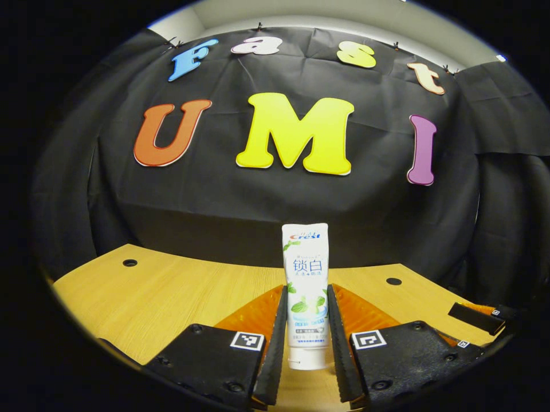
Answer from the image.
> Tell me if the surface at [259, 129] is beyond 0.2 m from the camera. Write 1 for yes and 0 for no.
1
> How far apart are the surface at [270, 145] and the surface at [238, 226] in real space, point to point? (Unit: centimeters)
Close to 28.4 cm.
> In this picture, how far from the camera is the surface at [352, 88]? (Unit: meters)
The depth is 0.498 m.
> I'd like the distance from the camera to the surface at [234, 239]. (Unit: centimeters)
It's roughly 53.5 cm from the lens.
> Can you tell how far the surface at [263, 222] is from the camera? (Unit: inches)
20.6 in from the camera.
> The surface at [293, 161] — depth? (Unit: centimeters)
I'd say 51.3 cm.
